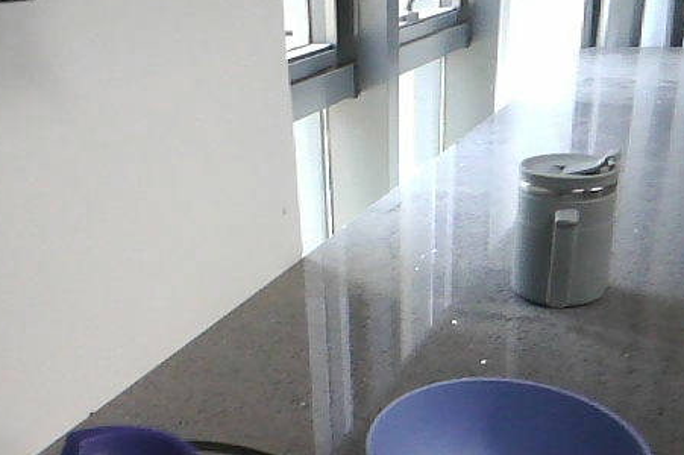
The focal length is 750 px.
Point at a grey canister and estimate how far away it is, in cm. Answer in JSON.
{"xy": [567, 190], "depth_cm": 64.8}
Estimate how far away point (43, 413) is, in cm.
52.3
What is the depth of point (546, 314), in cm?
68.1
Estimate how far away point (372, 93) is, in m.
1.574
